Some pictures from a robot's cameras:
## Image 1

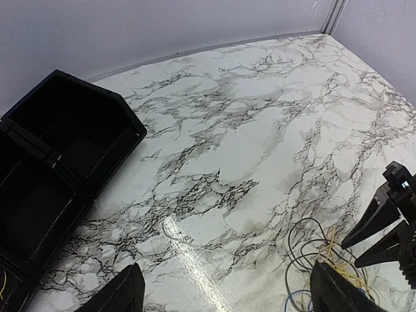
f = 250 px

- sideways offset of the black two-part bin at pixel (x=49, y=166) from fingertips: left 193 millimeters
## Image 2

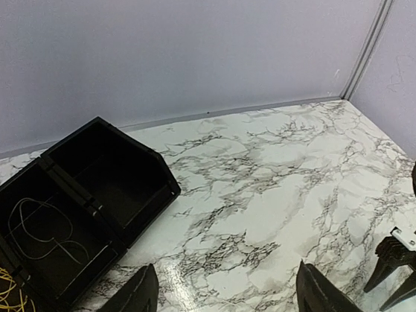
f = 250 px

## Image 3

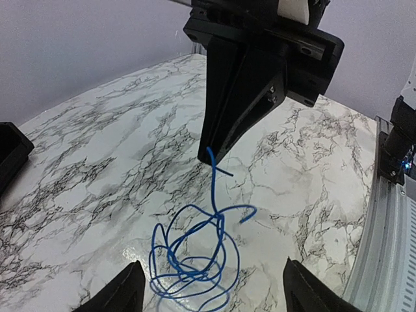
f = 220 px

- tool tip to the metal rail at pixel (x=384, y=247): 300 millimeters
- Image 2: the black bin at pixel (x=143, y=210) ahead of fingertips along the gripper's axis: 188 millimeters
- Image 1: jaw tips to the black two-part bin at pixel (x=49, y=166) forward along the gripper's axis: 136 millimeters
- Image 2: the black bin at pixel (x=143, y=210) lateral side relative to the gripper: left
